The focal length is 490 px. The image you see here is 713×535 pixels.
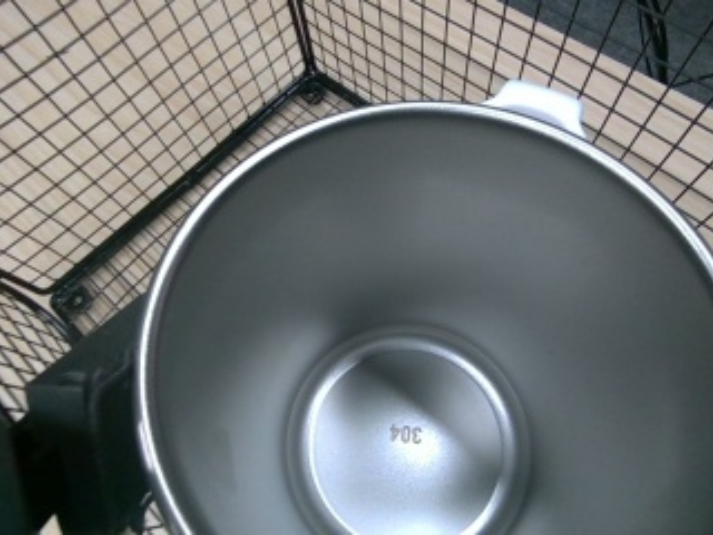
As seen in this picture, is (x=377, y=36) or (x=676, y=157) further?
(x=377, y=36)

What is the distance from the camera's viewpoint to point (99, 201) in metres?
0.283

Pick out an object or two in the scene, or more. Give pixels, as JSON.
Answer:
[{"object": "empty cup", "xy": [435, 335]}, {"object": "white handle", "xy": [535, 101]}]

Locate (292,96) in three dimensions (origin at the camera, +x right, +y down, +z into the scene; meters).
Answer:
(-0.040, -0.107, 0.307)

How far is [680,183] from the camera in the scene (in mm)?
254

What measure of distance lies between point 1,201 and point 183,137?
0.112m

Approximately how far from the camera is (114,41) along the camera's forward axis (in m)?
0.340

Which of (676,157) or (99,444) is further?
(676,157)

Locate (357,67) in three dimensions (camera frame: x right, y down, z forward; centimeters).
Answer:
(0.1, -12.8, 31.1)

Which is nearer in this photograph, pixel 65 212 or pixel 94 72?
pixel 65 212

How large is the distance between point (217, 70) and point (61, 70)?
0.109 meters

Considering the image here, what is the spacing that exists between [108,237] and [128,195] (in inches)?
1.13

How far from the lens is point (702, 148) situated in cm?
26.2

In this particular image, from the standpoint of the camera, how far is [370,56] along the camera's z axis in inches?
12.31

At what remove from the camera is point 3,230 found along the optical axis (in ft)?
0.937

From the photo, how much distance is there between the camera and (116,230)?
27.3cm

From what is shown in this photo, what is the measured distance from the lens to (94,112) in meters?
0.313

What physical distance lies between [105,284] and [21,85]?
16.9 centimetres
